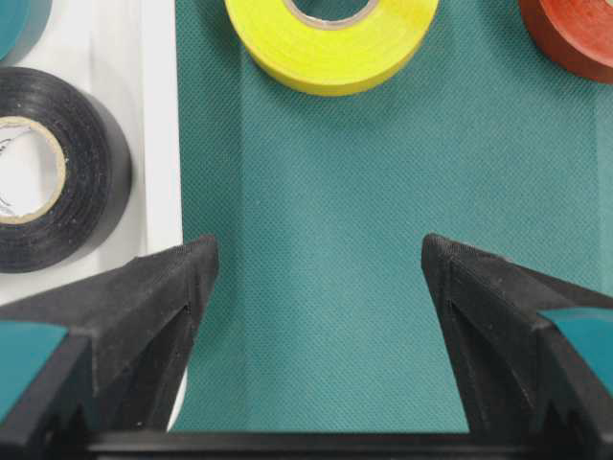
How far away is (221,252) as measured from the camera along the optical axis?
0.223m

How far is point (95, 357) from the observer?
92mm

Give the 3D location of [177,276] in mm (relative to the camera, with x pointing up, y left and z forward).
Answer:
(-11, 26, 136)

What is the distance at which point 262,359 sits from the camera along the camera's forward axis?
223 millimetres

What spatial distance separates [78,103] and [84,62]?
2.8 centimetres

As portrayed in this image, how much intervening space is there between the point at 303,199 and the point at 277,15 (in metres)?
0.064

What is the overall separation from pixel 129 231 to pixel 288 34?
90mm

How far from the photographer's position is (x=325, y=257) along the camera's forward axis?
22.3cm

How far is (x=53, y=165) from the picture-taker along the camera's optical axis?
0.221m

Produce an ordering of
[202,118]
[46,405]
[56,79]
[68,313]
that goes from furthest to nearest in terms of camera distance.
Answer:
1. [202,118]
2. [56,79]
3. [68,313]
4. [46,405]

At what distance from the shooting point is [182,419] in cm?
22.4

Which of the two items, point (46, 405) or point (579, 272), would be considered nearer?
point (46, 405)

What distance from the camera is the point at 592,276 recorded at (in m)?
0.218

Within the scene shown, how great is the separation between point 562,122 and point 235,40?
0.403ft

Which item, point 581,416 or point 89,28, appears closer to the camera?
point 581,416

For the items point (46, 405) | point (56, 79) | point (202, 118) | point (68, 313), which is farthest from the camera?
point (202, 118)

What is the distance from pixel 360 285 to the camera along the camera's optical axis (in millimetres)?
222

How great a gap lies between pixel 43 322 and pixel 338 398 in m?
0.144

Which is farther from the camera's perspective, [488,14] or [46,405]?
[488,14]

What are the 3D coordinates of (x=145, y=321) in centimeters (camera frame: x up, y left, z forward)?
(-1.8, 2.8, 11.4)

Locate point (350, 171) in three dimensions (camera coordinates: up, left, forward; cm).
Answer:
(2.0, -2.0, 22.3)

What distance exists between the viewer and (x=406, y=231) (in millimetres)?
221

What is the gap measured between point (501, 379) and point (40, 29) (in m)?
0.190
